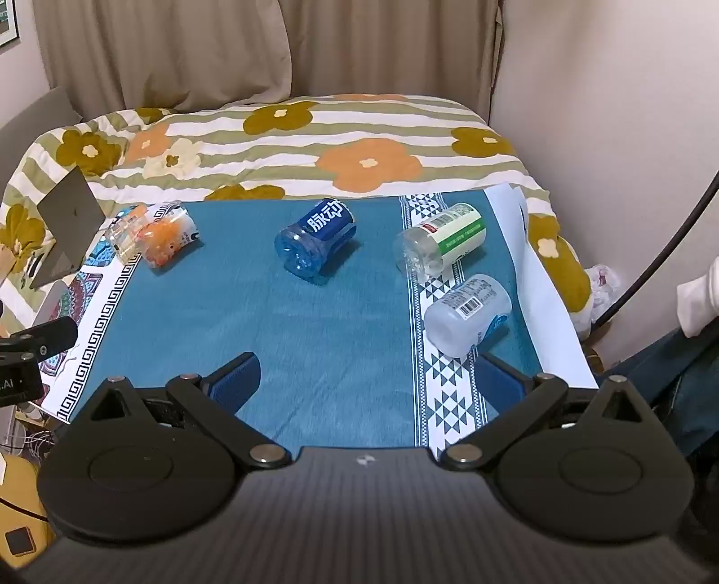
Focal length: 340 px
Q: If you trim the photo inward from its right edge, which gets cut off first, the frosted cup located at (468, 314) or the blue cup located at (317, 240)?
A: The frosted cup
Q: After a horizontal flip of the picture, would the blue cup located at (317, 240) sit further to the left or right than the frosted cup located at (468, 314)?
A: Right
